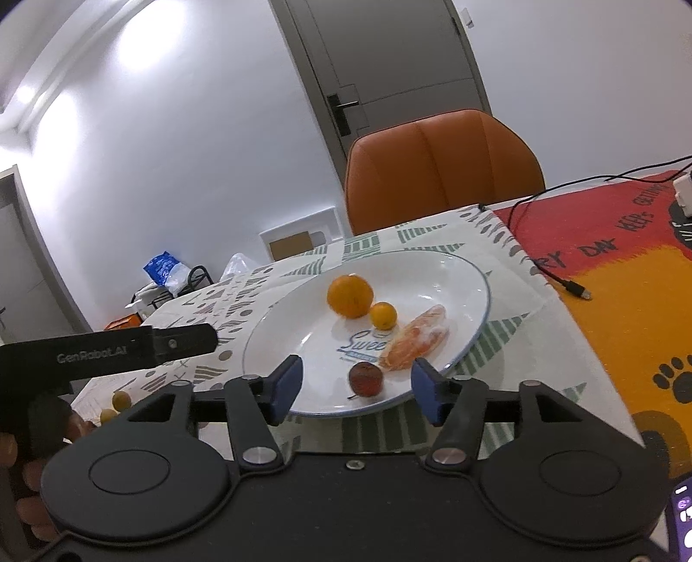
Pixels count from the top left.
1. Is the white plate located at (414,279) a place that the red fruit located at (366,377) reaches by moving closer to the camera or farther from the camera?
Farther
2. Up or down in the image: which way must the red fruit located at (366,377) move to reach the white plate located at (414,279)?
Up
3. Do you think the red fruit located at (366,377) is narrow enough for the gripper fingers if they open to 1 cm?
No
